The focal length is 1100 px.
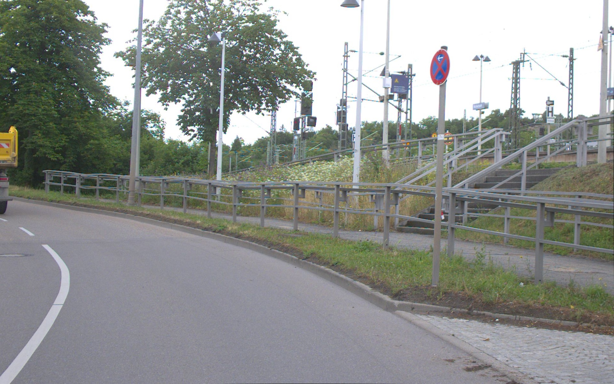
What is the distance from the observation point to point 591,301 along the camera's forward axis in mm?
11602

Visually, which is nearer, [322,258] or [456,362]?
[456,362]

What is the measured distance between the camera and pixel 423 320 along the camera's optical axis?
11.5m

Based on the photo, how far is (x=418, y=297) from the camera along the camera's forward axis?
12.2m

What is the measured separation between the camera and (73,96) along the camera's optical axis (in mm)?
53882

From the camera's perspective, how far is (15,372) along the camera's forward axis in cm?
856

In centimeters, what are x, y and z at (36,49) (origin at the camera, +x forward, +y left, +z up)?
(5353, 1310, 673)

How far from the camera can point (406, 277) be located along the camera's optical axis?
45.3 feet

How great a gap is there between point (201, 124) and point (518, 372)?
116ft

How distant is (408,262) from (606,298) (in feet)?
12.2

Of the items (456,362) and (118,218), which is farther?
(118,218)

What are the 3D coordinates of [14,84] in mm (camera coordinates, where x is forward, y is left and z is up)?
(53037, 14068, 4957)

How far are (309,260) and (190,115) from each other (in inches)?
1038

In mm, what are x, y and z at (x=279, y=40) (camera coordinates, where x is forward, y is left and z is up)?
(42140, 1003, 5633)

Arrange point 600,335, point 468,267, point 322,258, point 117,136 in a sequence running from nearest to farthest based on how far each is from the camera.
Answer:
1. point 600,335
2. point 468,267
3. point 322,258
4. point 117,136

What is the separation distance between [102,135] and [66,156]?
2.88m

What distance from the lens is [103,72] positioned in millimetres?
55766

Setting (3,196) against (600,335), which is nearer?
(600,335)

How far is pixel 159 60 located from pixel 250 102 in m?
4.10

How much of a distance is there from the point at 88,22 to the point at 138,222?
89.6 feet

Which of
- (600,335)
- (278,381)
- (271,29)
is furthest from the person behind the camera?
(271,29)

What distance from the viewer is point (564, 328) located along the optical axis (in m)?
10.7

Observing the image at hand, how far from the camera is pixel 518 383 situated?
27.0 ft
